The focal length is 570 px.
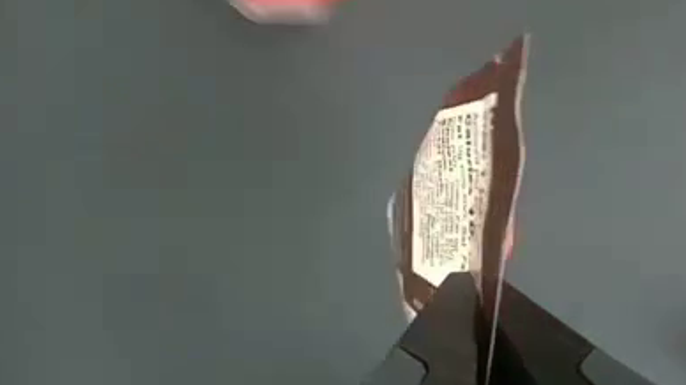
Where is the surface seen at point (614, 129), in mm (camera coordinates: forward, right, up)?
(334, 167, 39)

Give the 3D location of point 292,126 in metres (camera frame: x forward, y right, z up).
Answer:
(0.303, -0.025, 0.034)

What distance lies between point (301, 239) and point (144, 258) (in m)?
0.079

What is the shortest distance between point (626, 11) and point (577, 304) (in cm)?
18.4

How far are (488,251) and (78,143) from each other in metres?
0.246

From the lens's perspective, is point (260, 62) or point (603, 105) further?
point (603, 105)

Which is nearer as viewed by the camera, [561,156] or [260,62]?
[260,62]

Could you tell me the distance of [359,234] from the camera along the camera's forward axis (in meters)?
0.318

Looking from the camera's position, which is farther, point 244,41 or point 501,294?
point 244,41

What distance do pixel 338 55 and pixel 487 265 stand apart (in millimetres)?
225

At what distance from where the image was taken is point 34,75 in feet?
0.920

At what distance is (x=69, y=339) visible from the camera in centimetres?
30.3

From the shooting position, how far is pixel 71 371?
12.03 inches

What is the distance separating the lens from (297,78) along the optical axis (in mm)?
300

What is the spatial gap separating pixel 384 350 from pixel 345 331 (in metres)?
0.027

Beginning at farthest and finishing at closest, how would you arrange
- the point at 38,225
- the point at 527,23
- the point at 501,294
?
1. the point at 527,23
2. the point at 38,225
3. the point at 501,294

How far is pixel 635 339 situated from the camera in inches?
14.28

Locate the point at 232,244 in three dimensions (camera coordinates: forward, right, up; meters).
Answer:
(0.308, -0.056, -0.027)

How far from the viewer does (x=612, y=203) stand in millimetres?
342

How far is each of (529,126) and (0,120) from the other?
0.875 feet

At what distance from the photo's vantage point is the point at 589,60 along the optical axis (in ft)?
1.064

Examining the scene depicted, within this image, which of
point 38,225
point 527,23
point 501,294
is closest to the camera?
point 501,294

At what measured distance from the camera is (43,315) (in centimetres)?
29.9
